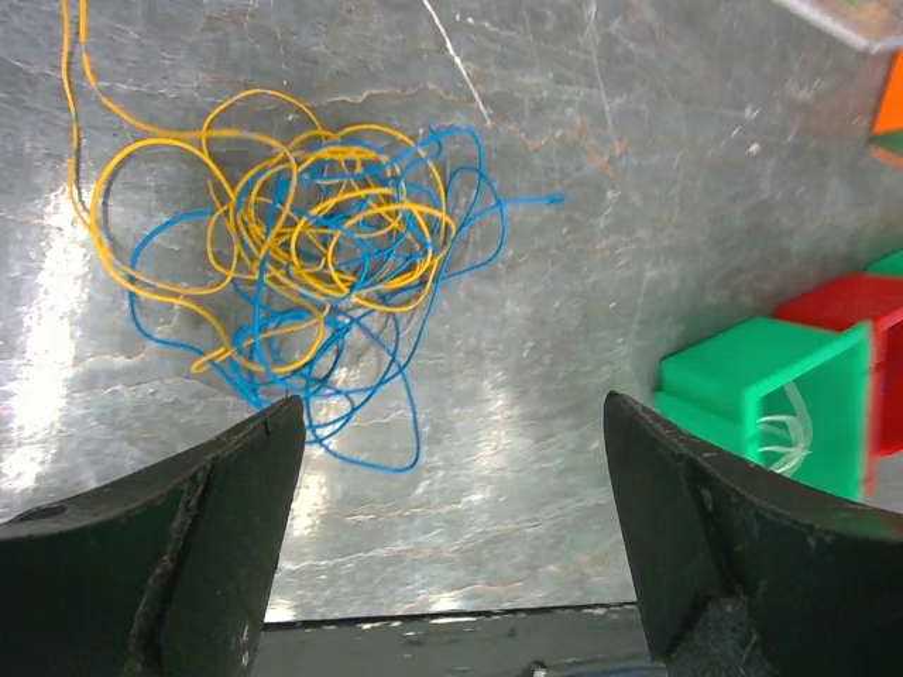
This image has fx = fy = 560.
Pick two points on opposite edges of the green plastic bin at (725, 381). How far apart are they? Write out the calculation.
Actual size ≈ 14.1 cm
Edges: (655, 399), (866, 411)
Apparent size = √((866 − 655)² + (411 − 399)²) = 211 px
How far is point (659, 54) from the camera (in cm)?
32.9
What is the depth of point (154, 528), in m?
0.08
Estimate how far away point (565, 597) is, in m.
0.40
